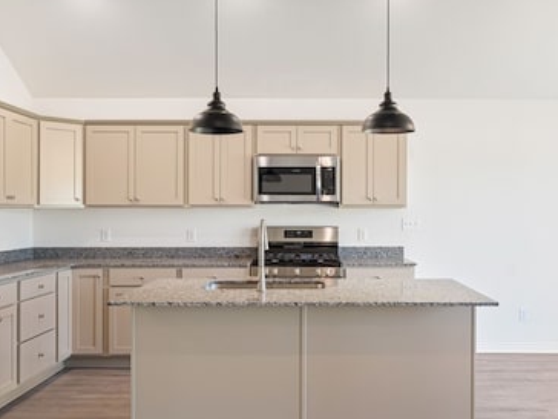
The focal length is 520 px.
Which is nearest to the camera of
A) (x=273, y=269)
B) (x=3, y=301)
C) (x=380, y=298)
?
(x=380, y=298)

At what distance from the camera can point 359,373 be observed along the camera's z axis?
2.92 m

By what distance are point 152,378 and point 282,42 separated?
10.4 feet

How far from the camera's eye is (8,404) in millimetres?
4066

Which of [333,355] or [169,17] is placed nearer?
[333,355]

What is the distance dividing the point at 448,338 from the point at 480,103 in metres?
3.24

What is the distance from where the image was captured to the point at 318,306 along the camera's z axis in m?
2.84

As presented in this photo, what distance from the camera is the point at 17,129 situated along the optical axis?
4679 mm

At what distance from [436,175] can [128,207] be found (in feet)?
10.5

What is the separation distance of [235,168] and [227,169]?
0.08 m

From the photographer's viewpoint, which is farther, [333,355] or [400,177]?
[400,177]

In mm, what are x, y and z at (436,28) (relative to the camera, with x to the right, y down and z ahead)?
(1399, -1604, 4542)

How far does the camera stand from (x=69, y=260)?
212 inches

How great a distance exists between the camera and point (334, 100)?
17.9 feet

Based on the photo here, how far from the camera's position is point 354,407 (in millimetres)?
2920

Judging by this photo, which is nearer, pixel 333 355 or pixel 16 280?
pixel 333 355

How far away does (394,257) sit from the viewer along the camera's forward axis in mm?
5359

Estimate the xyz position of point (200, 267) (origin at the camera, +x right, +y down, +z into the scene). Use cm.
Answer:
(-73, 55, 498)

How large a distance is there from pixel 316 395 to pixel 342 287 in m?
0.66

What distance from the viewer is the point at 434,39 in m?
4.64

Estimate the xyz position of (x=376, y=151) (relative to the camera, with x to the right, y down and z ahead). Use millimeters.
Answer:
(972, -577, 5116)

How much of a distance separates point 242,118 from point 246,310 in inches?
116

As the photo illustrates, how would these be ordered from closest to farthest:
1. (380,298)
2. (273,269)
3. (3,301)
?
(380,298) < (3,301) < (273,269)
